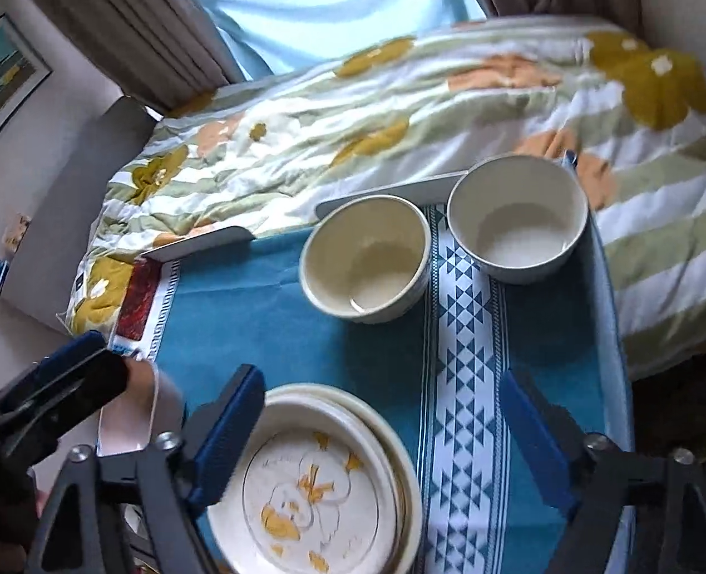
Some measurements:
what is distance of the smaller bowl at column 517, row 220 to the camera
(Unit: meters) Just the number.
0.273
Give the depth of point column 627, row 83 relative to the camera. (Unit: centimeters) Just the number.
41.0
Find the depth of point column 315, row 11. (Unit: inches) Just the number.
39.6
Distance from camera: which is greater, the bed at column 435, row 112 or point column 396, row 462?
bed at column 435, row 112
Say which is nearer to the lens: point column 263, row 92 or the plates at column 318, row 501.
plates at column 318, row 501
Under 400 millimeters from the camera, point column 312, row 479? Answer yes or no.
Yes.
